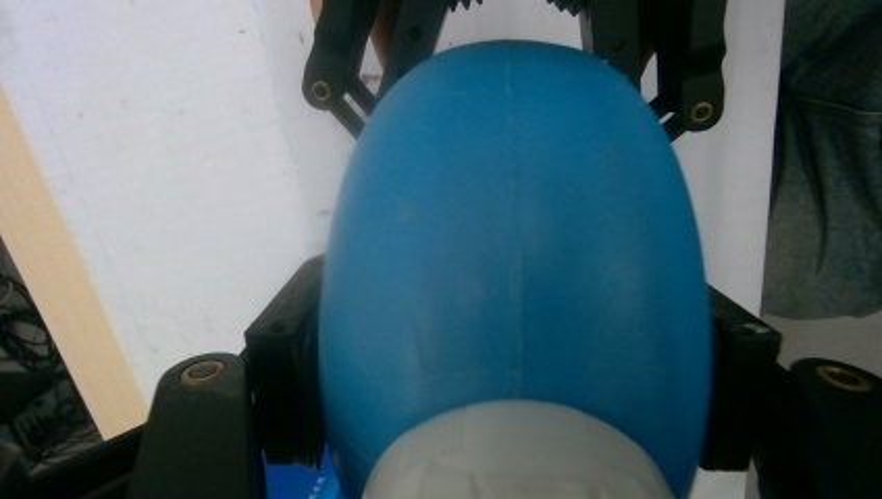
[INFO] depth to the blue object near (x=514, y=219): 0.079m
